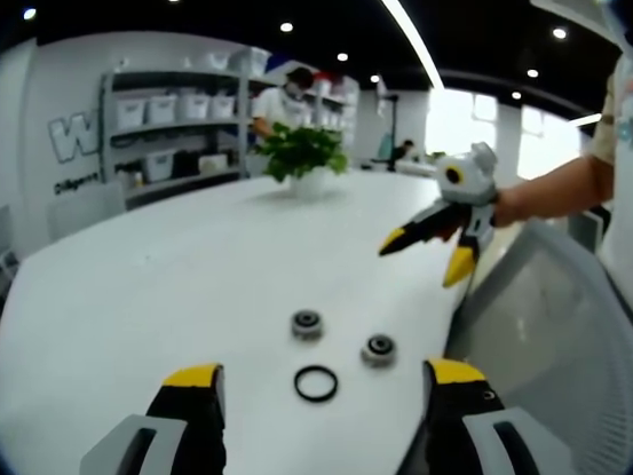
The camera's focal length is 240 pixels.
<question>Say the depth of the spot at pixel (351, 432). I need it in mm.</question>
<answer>168 mm</answer>
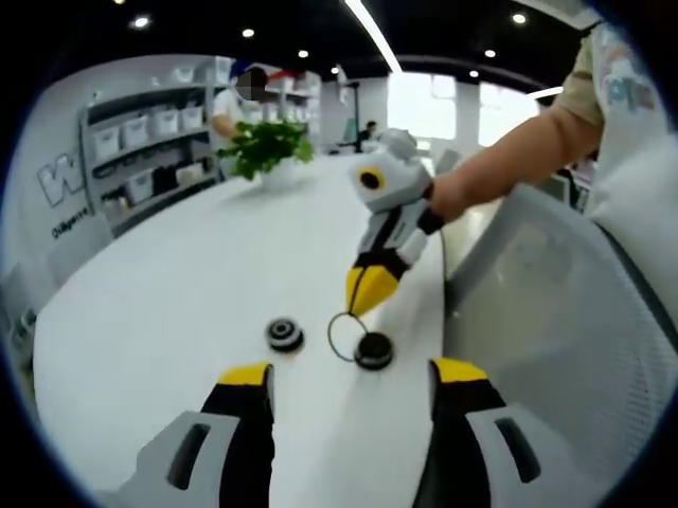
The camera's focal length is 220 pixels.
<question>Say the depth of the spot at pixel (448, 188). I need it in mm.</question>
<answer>255 mm</answer>
